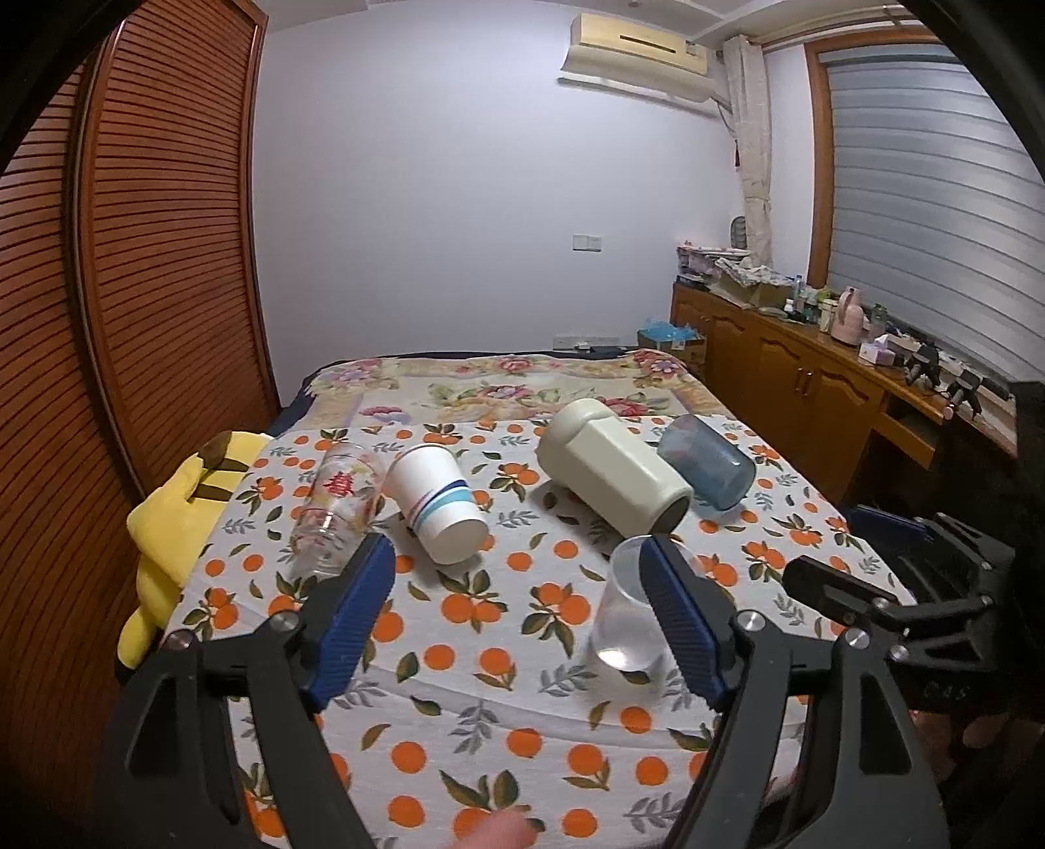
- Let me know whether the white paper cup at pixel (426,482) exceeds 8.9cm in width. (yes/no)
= No
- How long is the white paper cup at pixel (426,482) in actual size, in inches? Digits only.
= 4.0
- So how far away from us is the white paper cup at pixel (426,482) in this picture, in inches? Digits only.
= 12.2
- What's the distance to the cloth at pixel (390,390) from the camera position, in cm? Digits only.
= 122.1
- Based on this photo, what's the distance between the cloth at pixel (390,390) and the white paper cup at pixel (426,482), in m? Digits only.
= 0.986
